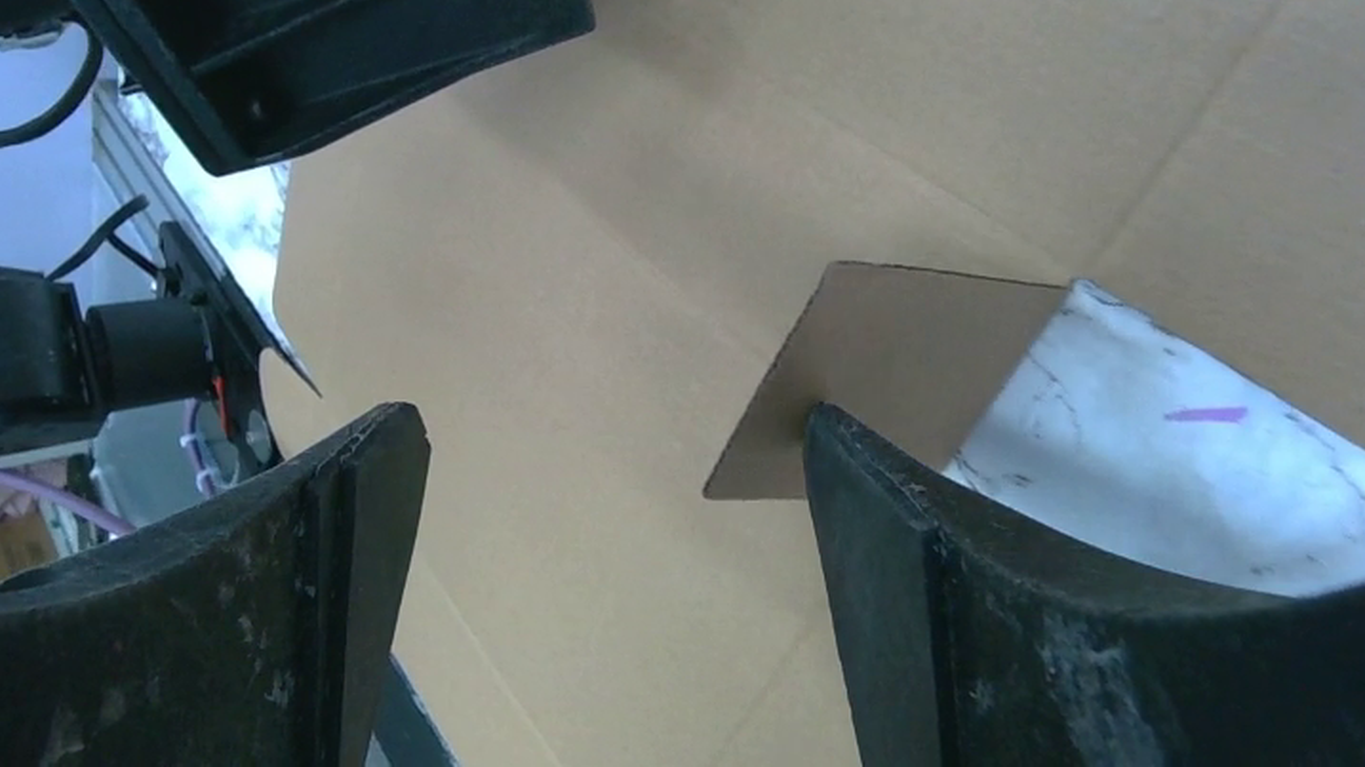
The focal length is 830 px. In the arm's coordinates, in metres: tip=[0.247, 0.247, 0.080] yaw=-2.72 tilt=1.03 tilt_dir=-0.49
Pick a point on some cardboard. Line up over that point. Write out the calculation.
Cardboard: at (981, 63)
Going straight down, the gripper lands at: (823, 367)
Offset right in the image ≈ 0.036 m
Offset up in the image ≈ 0.065 m
Image right, in the arm's axes = (cos(yaw), sin(yaw)) = (cos(-2.72), sin(-2.72)) = (-0.912, -0.409)
Image up, in the arm's axes = (-sin(yaw), cos(yaw)) = (0.409, -0.912)
Move = offset right × image right + offset up × image up = 0.036 × (-0.912, -0.409) + 0.065 × (0.409, -0.912) = (-0.006, -0.074) m
Goal = tip + move = (0.247, 0.247) + (-0.006, -0.074) = (0.241, 0.173) m
Length of the move = √((-0.006)² + (-0.074)²) = 0.074 m
Lined up to begin with (within 0.02 m)? 0.074 ≥ 0.02, so no
